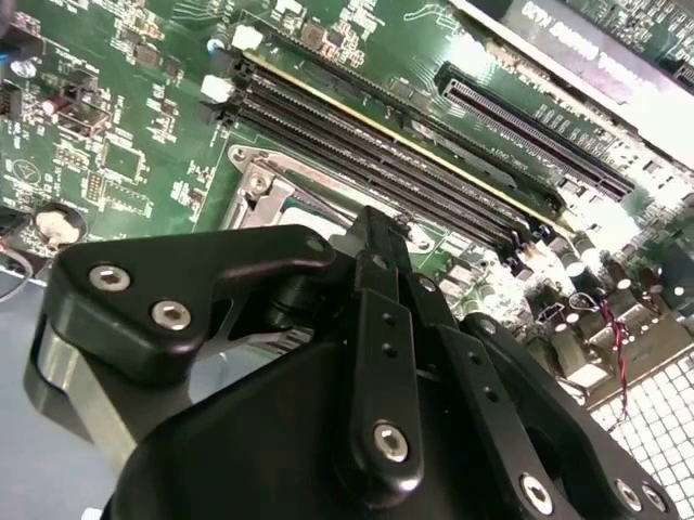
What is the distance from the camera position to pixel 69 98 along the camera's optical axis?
162 mm

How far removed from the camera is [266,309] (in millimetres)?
104

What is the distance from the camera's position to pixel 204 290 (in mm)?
79

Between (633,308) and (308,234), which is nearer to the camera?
(308,234)

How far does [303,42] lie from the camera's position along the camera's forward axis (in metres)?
0.155

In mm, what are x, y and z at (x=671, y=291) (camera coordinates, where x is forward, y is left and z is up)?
(201, -155, -16)

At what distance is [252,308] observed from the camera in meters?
0.104

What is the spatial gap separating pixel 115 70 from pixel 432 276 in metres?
0.165

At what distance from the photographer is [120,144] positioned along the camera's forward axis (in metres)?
0.184

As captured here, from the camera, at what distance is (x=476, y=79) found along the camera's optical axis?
0.159 metres

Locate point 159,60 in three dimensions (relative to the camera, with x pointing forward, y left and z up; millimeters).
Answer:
(162, 71, 75)

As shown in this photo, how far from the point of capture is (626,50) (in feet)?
0.291

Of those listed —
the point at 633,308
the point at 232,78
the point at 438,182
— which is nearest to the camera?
the point at 232,78

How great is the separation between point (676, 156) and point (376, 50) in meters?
0.100

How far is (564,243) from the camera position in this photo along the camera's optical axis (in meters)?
0.178

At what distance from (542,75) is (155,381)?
0.322 ft

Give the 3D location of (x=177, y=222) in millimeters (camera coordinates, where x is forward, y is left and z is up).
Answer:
(207, 81, 17)

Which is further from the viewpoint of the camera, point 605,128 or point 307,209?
point 307,209

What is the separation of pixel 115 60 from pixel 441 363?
0.163 metres

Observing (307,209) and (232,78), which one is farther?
(307,209)

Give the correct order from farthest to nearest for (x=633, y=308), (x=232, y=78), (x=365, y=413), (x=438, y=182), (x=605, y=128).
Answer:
(x=633, y=308), (x=438, y=182), (x=232, y=78), (x=605, y=128), (x=365, y=413)

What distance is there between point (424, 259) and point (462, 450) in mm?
141
